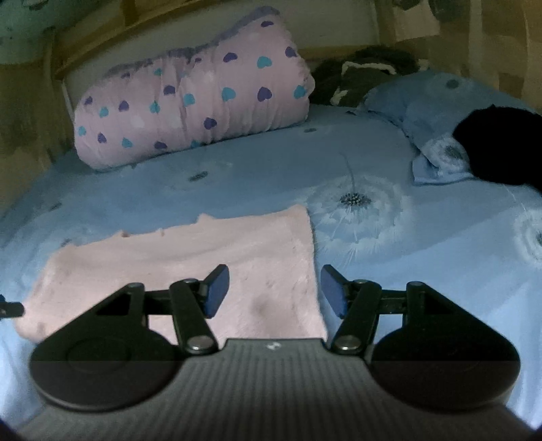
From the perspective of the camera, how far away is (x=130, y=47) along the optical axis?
98.4cm

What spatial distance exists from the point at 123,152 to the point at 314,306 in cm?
82.0

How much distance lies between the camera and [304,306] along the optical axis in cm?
19.7

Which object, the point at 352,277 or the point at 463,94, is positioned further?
the point at 463,94

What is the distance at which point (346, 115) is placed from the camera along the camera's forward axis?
0.794 meters

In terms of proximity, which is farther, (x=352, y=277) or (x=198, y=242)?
(x=198, y=242)

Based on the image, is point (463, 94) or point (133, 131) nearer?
point (463, 94)

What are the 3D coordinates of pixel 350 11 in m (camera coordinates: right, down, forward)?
(0.381, -1.010, 0.936)

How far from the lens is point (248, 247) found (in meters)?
0.298

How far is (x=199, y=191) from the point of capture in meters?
0.510

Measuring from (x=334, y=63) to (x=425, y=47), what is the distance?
0.431m

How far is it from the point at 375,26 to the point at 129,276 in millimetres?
1439

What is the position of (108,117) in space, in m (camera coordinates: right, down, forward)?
(-0.554, -0.312, 0.666)

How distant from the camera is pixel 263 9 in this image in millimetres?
700

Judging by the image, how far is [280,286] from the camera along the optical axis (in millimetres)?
237

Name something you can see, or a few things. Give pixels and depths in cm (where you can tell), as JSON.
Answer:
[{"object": "blue pillow", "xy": [437, 102], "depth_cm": 51.1}, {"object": "black cloth", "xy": [501, 146]}]

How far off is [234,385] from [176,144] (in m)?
0.806

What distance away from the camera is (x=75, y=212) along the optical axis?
1.828ft
